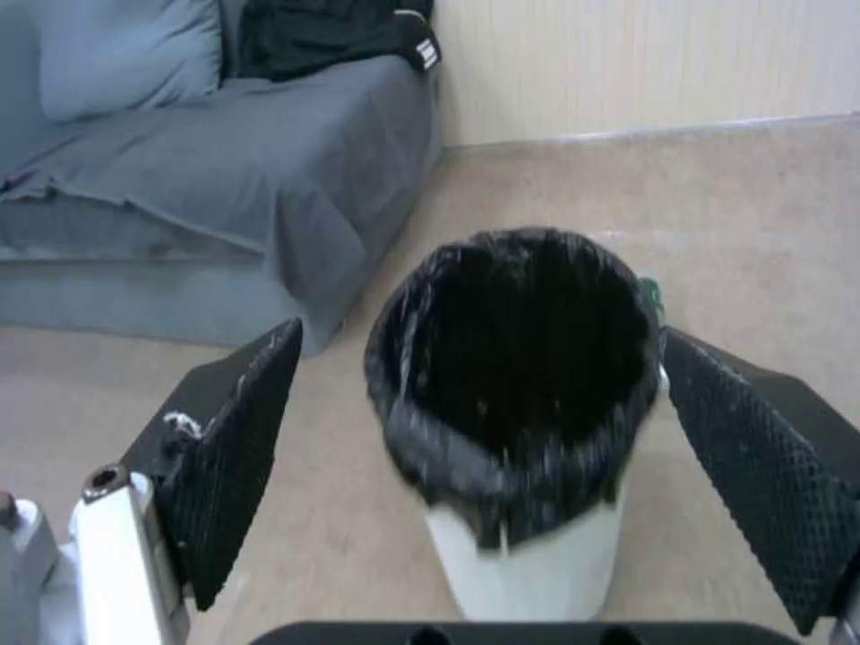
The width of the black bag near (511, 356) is 222mm.
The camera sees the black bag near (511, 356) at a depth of 504mm.
